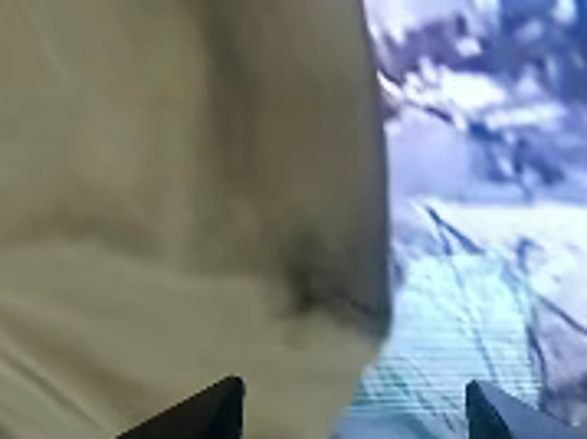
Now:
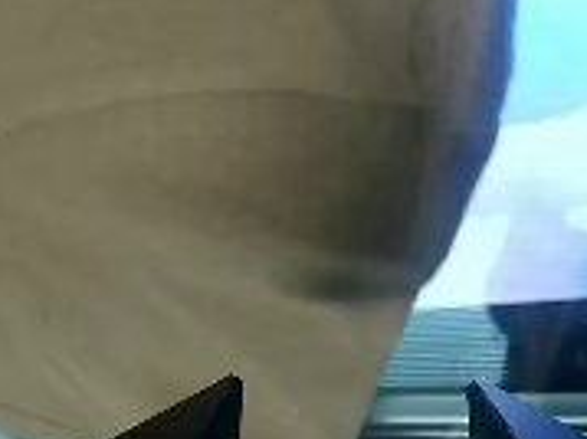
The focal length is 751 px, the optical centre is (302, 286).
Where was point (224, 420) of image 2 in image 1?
on the gripper
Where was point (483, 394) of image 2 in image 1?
on the gripper
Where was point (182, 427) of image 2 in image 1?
on the gripper
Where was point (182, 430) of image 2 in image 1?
on the gripper
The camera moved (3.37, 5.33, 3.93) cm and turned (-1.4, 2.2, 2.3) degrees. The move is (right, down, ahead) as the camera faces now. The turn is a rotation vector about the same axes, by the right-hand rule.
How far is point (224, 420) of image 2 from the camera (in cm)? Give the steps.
In image 1: it moves with the camera, so can't triangulate
Depth by eye ≈ 15.0 cm
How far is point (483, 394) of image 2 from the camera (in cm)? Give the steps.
In image 1: it moves with the camera, so can't triangulate
Depth by eye ≈ 16.2 cm
